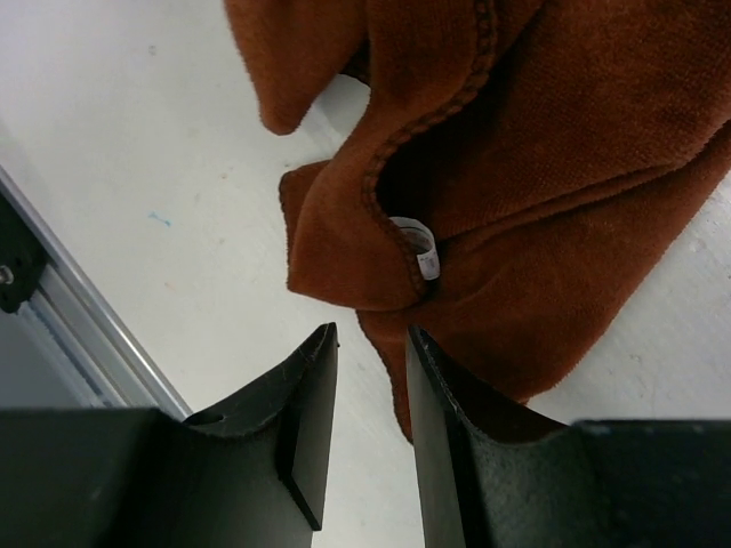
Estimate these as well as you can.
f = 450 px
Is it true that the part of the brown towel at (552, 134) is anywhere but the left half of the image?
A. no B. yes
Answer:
B
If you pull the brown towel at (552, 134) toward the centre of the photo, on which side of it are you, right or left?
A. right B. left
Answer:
B
